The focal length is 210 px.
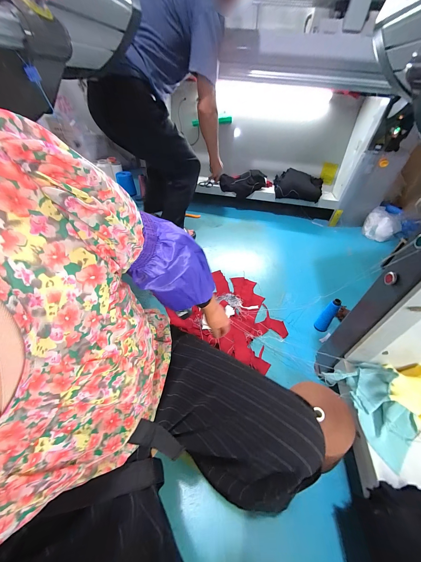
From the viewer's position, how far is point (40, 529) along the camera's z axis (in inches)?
9.43

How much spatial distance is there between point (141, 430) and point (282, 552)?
1.791ft

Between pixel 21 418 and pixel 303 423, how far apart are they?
0.321m

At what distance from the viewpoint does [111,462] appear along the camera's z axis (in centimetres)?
27.8

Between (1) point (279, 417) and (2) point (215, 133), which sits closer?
(1) point (279, 417)

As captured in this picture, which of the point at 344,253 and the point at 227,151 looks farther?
the point at 227,151

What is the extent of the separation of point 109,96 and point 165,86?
23.6cm

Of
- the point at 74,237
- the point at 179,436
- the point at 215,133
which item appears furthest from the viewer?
the point at 215,133

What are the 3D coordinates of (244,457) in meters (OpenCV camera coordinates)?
(0.051, 0.258, 0.310)

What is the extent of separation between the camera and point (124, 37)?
0.520m

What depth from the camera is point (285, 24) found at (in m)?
1.319

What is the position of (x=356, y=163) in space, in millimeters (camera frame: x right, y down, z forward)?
(1022, -820, 1478)

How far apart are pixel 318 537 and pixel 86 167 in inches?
34.00

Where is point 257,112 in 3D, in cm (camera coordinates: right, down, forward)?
(34.7, -123.8, 155.3)

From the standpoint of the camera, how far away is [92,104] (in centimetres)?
79.5

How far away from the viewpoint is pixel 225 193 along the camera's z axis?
5.446ft

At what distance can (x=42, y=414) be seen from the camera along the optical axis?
0.559 feet

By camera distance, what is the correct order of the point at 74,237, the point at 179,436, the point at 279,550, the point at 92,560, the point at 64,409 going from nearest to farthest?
the point at 74,237 → the point at 64,409 → the point at 92,560 → the point at 179,436 → the point at 279,550

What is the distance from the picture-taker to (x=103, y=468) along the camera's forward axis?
273 mm

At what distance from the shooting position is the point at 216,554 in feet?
1.644

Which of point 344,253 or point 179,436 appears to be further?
point 344,253

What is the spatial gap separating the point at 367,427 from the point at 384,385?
4.44 inches

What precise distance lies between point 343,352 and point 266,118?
1.735m
